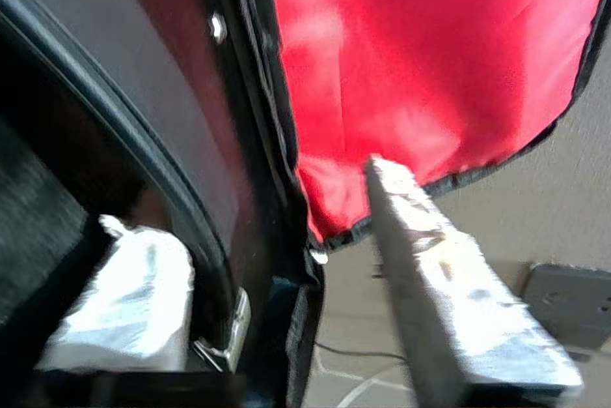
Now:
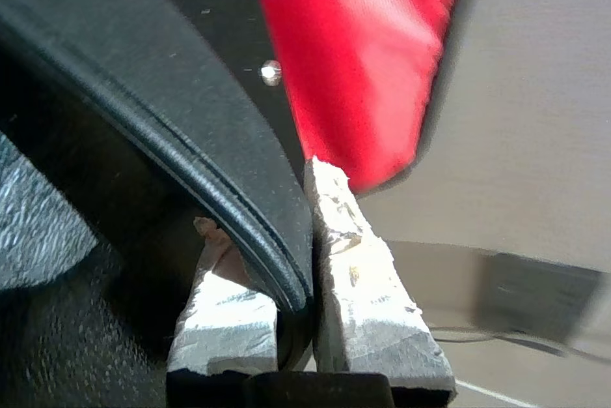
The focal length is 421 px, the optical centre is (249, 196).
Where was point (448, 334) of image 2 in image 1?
hidden
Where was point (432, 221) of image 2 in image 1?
[566, 206]
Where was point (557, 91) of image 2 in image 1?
out of view
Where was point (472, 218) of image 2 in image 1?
out of view
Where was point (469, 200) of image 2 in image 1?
out of view
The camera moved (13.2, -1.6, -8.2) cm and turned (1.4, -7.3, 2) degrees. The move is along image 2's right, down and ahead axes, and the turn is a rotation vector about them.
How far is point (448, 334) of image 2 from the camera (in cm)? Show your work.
In image 1: hidden, so can't triangulate
Estimated depth ≈ 53.9 cm
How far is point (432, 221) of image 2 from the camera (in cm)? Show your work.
In image 1: (566, 206)
Lens distortion: small
Corrected for the turn = (566, 206) rotated by (-1.4, 7.3, -2) degrees = (660, 205)
Disparity in x = 660 − 432 = 228 px
Pixels from centre = 660 − 249 = 411 px
Depth = (focal length × move right − pixels from centre × move ahead) / disparity = (421 × 13.2 − 411 × (-8.2)) / 228 = (5557.2 − (-3370.2)) / 228 = 8927.4 / 228 = 39.2 cm
